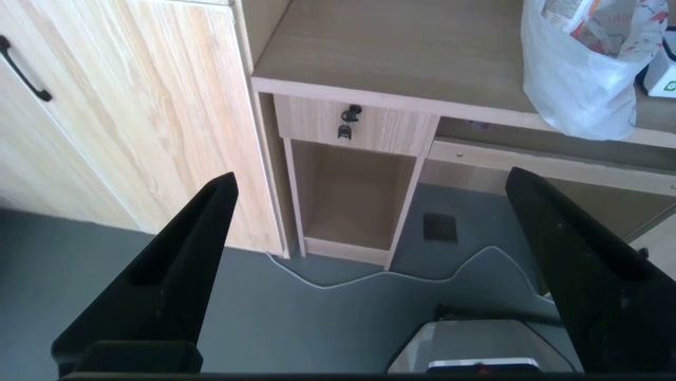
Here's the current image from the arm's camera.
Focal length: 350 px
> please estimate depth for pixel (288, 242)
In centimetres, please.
106 centimetres
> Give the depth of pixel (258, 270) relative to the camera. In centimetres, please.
114 centimetres
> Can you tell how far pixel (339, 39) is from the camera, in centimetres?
64 centimetres
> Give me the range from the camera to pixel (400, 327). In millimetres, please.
1038 millimetres
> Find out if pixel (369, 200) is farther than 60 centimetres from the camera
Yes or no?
yes
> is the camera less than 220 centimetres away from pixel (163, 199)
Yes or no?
yes
